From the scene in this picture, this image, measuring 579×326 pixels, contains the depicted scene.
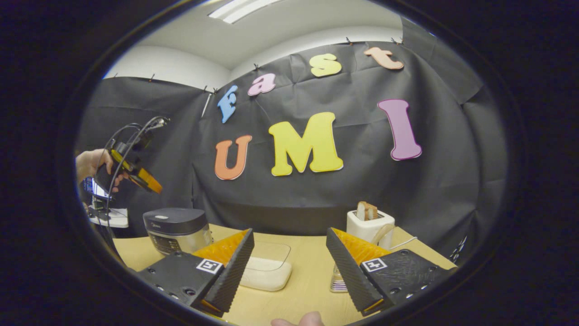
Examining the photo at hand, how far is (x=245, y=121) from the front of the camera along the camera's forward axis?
89.5cm

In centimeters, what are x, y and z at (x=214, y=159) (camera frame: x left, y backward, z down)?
(53.0, -99.4, -14.8)

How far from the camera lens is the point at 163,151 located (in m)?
0.882

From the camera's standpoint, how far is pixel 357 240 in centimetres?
10.7

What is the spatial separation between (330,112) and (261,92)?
54.5 centimetres

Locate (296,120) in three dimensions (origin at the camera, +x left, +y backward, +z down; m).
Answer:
(-0.051, -0.705, -0.322)

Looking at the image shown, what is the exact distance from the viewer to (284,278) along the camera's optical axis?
30.6cm

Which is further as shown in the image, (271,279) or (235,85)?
(235,85)

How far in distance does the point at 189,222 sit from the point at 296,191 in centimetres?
47.9

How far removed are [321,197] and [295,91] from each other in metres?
0.672

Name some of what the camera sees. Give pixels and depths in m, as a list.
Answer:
- rice box [267,271]: 0.332 m
- cooker [176,229]: 0.323 m
- holder [337,281]: 0.234 m
- toaster [369,224]: 0.352 m

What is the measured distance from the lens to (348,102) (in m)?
0.590

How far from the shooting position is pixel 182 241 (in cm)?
32.8

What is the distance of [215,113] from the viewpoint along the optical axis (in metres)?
1.069

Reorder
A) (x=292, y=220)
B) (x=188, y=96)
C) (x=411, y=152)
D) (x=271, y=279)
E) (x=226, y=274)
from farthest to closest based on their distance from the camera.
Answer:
(x=188, y=96), (x=292, y=220), (x=411, y=152), (x=271, y=279), (x=226, y=274)

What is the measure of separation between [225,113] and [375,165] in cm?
109.7

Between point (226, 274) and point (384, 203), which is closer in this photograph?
point (226, 274)

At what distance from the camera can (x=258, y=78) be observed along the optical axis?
34.97 inches
